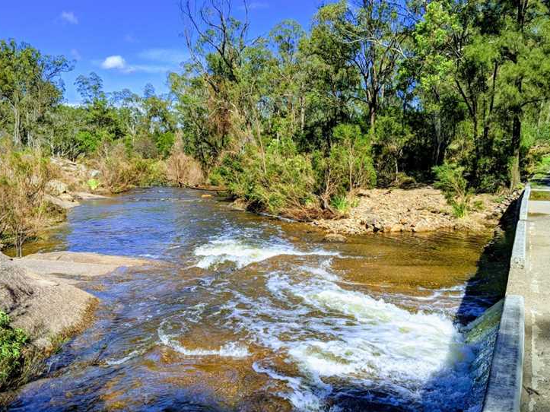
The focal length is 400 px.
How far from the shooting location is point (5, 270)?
614 centimetres

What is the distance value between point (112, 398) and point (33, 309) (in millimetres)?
2171

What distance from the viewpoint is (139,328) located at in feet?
22.5

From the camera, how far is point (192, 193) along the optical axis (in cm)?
3149

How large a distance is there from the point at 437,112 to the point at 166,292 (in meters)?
22.6

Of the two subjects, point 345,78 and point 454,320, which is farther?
point 345,78

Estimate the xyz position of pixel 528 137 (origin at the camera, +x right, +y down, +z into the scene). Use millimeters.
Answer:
(14043, -3819, 22346)

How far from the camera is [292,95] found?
113ft

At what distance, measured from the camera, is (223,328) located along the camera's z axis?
22.6 ft

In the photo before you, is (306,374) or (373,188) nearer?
(306,374)

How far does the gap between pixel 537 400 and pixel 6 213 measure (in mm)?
13352

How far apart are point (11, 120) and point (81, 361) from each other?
52.6 metres

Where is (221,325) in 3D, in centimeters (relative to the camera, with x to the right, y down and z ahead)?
(-94, 211, 703)

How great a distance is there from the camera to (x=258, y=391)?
4966mm

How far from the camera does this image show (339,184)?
1740 centimetres

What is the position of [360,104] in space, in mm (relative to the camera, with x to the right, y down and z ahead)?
(6536, -7800, 30754)

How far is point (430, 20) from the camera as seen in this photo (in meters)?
17.7

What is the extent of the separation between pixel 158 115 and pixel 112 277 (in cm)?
6837

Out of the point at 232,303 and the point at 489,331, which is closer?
the point at 489,331

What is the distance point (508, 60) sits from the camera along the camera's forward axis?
53.6ft

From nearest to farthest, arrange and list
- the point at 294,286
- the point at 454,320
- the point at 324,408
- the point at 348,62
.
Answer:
1. the point at 324,408
2. the point at 454,320
3. the point at 294,286
4. the point at 348,62

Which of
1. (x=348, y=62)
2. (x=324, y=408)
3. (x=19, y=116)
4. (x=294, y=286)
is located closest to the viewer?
(x=324, y=408)

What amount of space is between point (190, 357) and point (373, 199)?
15516 millimetres
